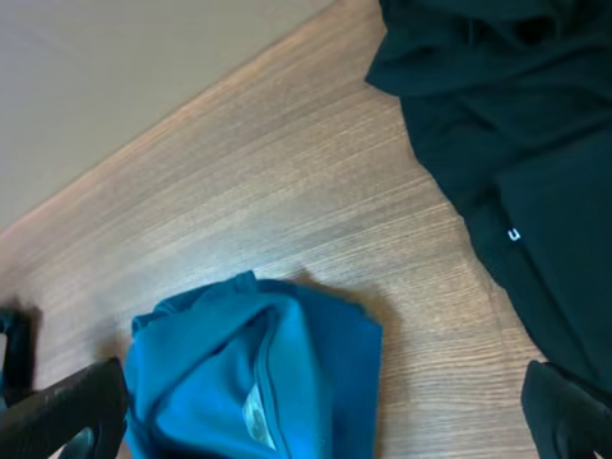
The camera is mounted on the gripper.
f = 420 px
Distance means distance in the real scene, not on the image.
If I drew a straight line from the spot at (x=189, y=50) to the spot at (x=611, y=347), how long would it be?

About 44.1 cm

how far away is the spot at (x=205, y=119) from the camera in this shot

About 48.1 cm

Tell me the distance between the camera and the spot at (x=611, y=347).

About 21.4 cm

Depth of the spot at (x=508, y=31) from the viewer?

About 26.2 cm

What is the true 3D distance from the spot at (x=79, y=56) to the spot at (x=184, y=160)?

About 14.0 cm

